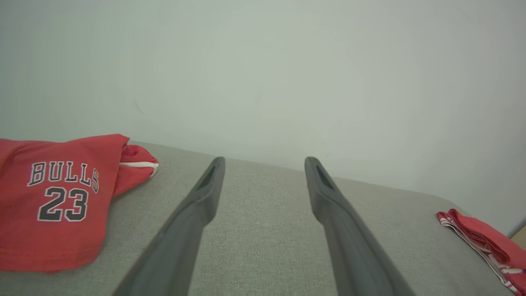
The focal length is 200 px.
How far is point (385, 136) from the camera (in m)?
0.627
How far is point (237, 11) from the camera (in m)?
0.455
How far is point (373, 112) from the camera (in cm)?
58.9
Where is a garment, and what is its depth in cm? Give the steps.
Pixel: (63, 178)
Edges: (79, 139), (79, 266)
Apparent span = 266 - 139 = 127 px
True span ≈ 12.4 cm
Depth = focal length · true span / apparent span = 200 · 12.4 / 127 = 19.5 cm
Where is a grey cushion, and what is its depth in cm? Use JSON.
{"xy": [264, 255], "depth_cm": 24.2}
